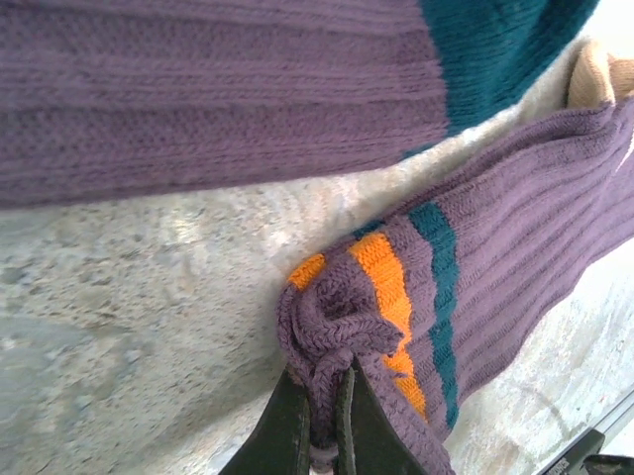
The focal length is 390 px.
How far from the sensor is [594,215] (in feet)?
0.58

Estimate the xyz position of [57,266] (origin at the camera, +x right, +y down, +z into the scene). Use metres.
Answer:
(-0.042, 0.004, 0.062)

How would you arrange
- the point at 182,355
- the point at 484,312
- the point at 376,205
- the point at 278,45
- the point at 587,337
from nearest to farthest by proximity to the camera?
1. the point at 278,45
2. the point at 182,355
3. the point at 376,205
4. the point at 484,312
5. the point at 587,337

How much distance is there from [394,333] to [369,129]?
0.05m

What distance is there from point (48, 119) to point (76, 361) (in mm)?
44

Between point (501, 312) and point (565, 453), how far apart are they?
269mm

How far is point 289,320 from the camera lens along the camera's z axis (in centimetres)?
8.7

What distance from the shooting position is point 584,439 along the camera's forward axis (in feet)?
1.11

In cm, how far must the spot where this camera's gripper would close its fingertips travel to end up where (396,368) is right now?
2.6

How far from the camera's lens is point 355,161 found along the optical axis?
72 mm

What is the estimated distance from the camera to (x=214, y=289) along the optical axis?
0.08 metres

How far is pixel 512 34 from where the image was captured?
0.218 ft

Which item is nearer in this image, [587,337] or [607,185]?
[607,185]

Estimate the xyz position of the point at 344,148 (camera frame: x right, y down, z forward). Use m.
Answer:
(0.005, -0.016, 0.069)

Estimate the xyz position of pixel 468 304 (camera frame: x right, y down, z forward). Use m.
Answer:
(0.049, 0.021, 0.124)

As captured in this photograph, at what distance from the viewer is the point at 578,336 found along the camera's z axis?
0.24 meters

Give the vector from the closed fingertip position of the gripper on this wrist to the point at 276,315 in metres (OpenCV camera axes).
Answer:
(-0.010, -0.016, -0.007)

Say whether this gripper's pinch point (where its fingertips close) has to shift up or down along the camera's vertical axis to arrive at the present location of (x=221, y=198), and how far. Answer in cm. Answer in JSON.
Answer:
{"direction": "up", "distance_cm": 4.1}

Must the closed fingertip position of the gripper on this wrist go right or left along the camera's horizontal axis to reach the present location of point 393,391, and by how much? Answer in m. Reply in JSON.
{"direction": "right", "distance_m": 0.019}

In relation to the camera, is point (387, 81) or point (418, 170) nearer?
point (387, 81)

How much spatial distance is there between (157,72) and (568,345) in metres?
0.27

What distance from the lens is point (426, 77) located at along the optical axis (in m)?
0.07

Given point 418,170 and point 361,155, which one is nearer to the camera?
point 361,155

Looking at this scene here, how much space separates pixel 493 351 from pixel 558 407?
167 millimetres

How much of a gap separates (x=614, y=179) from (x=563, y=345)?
0.341 ft

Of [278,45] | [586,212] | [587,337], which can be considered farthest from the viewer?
[587,337]

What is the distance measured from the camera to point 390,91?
0.232 ft
